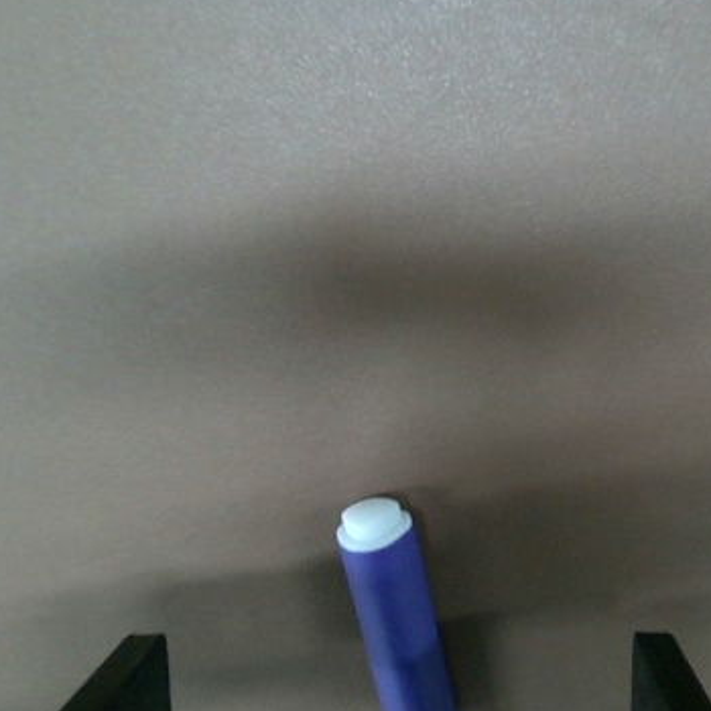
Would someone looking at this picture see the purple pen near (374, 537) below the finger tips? No.
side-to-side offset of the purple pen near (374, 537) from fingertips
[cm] Left: 0.4 cm.
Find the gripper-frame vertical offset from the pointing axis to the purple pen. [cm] Up: 2.8 cm.
